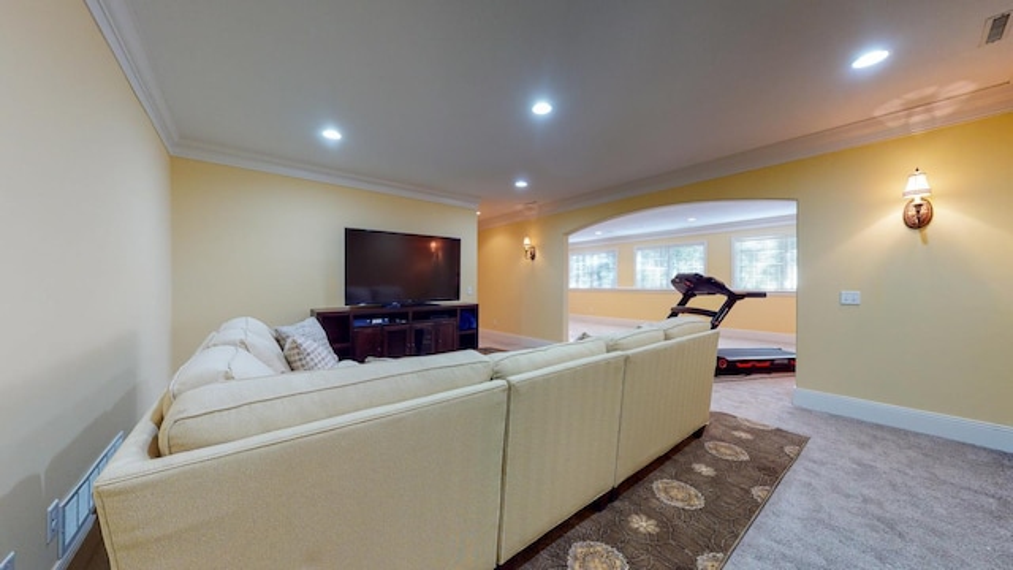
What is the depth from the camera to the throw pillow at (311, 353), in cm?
202.1
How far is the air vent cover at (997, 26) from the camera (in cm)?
179.0
